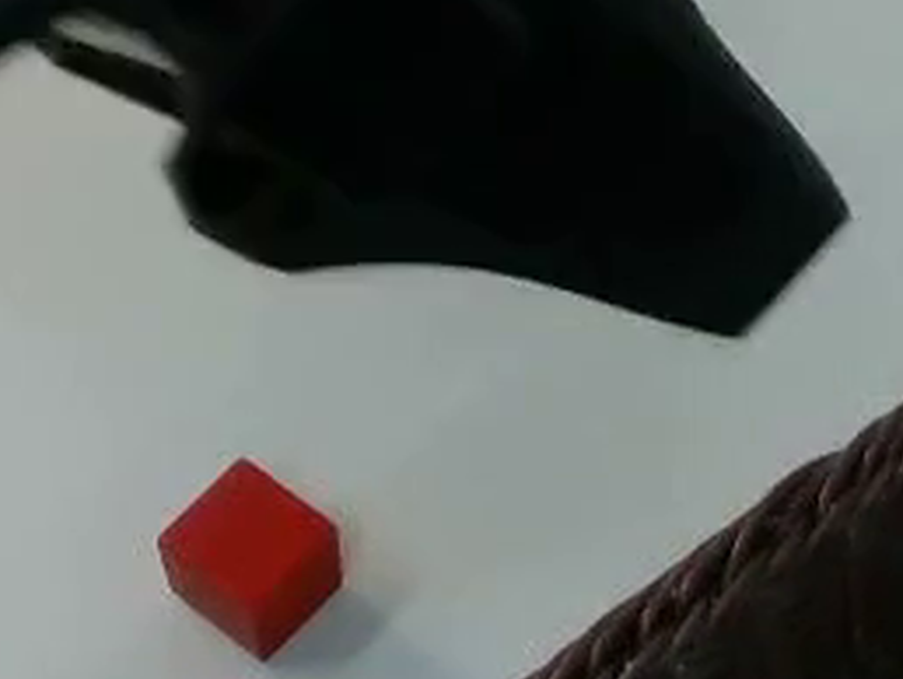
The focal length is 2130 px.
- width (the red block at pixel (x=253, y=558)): 3.7 centimetres
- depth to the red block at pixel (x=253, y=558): 48.2 centimetres
